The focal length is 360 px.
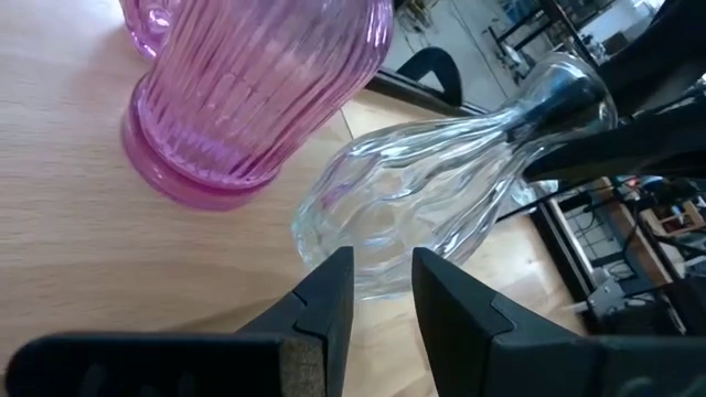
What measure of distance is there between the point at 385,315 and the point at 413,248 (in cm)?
15.7

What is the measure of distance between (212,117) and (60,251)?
63 mm

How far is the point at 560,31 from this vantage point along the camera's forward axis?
190.04 inches

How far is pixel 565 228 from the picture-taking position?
598mm

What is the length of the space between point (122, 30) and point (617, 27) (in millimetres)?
5710

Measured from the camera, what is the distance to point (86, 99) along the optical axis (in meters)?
0.14

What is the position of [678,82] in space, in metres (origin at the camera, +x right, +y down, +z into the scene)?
(0.101, -0.037, 0.110)

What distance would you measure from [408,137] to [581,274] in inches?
22.52

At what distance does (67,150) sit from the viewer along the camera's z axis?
125mm

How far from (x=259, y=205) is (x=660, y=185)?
5.109 ft

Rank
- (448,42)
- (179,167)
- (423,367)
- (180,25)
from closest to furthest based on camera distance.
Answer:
(180,25), (179,167), (423,367), (448,42)

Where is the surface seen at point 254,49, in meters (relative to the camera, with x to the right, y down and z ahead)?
(-0.030, -0.045, 0.106)

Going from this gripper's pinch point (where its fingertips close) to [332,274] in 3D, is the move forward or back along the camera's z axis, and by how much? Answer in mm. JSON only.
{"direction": "back", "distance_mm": 25}

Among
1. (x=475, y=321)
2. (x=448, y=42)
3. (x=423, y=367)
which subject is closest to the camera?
(x=475, y=321)

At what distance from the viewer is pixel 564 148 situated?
4.49 inches

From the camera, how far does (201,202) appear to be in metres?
0.14

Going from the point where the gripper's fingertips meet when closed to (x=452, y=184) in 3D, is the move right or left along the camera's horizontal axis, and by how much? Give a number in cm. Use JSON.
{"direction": "right", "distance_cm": 2.1}

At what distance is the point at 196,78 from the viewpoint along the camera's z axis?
0.11 metres

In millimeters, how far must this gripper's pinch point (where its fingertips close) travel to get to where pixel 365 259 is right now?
7

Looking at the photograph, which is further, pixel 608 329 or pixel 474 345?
pixel 608 329

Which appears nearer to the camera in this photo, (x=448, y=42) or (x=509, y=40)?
(x=448, y=42)

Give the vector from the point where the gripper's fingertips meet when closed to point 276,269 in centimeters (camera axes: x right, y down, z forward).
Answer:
(-4.4, 1.0, 4.5)

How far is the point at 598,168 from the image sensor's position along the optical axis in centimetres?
11.1

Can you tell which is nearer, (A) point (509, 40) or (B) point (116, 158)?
(B) point (116, 158)

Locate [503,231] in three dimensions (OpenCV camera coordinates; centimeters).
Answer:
(19.5, 3.8, 46.8)

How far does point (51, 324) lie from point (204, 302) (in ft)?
0.14

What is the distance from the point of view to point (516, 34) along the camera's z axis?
16.829 ft
